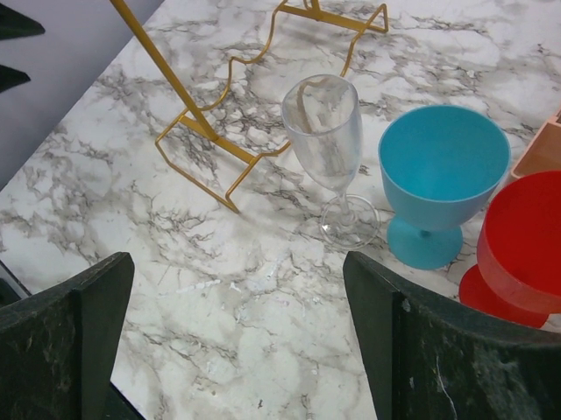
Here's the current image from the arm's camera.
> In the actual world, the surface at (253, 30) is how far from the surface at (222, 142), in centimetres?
approx 26.5 cm
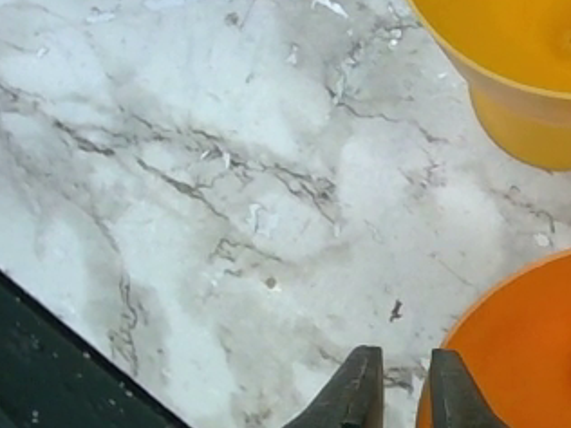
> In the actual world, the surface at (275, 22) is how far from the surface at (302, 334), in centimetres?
approx 12.9 cm
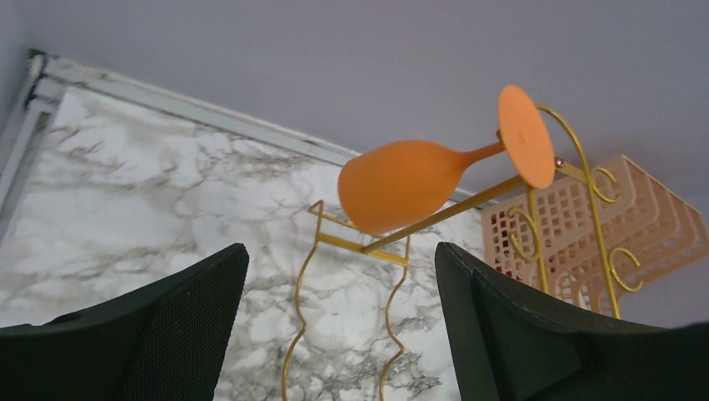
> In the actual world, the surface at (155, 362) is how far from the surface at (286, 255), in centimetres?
approx 41.4 cm
